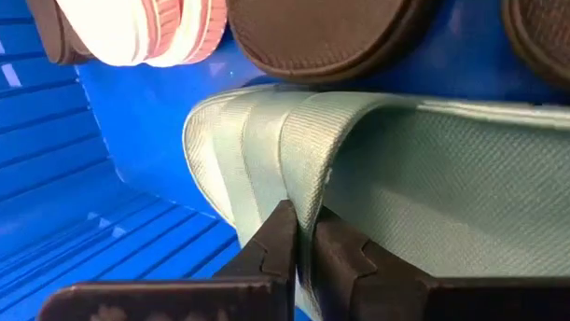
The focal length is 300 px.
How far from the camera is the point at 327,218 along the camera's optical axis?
0.089m

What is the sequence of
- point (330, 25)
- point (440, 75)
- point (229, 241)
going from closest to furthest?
point (330, 25) < point (440, 75) < point (229, 241)

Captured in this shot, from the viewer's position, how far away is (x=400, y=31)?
9.7 cm

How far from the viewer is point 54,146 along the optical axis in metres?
0.334

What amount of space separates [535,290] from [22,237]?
1.349 feet

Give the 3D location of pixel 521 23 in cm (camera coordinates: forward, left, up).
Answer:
(8.7, -6.7, 3.9)

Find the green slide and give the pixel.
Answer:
(430, 183)

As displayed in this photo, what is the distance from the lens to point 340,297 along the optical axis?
0.072 m

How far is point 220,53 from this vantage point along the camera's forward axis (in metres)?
0.193

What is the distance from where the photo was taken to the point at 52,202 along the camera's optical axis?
337mm

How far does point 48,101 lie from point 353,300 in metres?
0.391

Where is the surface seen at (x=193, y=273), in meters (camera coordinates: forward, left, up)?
(0.232, 0.071, -0.087)

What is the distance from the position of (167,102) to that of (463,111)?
217mm

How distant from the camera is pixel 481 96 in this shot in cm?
11.8

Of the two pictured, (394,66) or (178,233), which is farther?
(178,233)

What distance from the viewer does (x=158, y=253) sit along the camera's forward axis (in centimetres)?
25.8

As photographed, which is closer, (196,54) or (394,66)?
(394,66)

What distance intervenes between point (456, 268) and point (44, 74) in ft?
1.338
